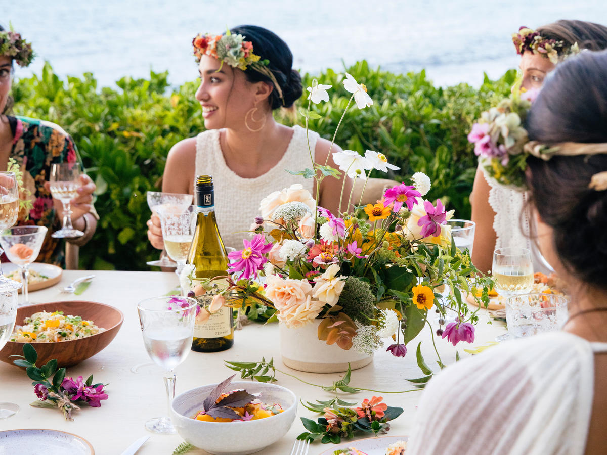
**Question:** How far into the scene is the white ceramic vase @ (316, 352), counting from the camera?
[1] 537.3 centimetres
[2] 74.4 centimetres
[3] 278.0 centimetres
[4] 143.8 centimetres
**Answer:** [4] 143.8 centimetres

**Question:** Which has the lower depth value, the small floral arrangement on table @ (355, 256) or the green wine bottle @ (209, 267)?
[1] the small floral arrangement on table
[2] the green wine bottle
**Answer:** [1] the small floral arrangement on table

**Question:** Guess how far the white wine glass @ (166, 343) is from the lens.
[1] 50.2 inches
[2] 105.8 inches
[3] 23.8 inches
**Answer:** [1] 50.2 inches

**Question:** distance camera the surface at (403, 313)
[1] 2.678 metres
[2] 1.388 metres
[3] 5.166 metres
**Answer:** [2] 1.388 metres

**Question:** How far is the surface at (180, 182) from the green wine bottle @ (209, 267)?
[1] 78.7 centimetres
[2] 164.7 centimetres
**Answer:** [1] 78.7 centimetres

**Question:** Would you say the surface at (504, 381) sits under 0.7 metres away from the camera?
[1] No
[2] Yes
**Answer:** [1] No

